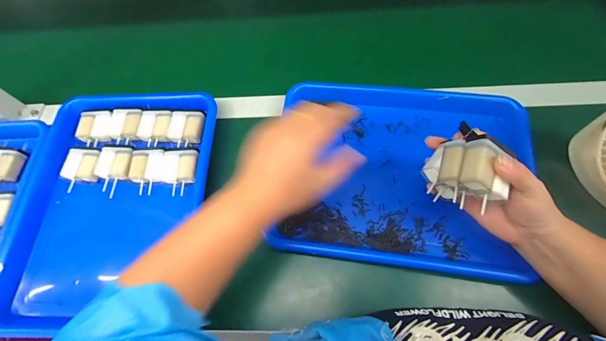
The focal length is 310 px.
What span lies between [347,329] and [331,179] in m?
0.136

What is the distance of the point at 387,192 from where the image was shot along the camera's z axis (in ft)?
1.363

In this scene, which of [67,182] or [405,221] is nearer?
[405,221]

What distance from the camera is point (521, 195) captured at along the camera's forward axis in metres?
0.288

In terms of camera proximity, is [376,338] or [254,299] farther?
[254,299]

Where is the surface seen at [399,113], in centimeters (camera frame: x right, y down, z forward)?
(14.3, -8.4, 46.0)

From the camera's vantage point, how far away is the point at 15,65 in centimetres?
77.8

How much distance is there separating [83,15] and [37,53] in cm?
36.8

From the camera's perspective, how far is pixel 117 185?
1.441 ft

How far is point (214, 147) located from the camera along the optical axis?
48.4cm

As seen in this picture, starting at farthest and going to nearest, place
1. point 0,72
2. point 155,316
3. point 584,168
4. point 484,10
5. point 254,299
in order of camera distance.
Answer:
point 0,72
point 484,10
point 254,299
point 584,168
point 155,316

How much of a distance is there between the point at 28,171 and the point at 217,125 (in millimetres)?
278

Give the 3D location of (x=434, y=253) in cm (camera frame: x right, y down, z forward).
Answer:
(16.1, 10.1, 38.2)

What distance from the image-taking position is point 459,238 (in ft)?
1.270

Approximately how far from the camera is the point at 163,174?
1.431 ft

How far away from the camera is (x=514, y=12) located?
2.006ft

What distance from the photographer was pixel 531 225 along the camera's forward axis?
11.72 inches

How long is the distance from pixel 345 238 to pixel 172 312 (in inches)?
8.81

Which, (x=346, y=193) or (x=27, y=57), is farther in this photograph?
(x=27, y=57)

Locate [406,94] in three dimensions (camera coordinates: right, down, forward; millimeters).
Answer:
(148, -109, 445)

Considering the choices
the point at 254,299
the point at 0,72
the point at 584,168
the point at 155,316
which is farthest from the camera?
the point at 0,72

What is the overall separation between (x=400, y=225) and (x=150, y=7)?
1253 mm

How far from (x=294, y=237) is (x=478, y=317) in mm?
214
